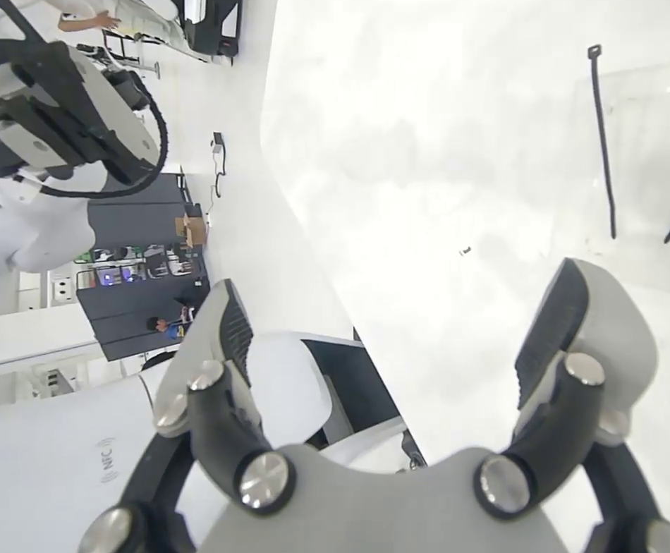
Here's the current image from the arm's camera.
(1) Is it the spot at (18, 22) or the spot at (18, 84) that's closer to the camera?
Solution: I'd say the spot at (18, 84).
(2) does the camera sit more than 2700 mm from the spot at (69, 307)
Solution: Yes.
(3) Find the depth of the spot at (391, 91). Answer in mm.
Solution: I'd estimate 290 mm.
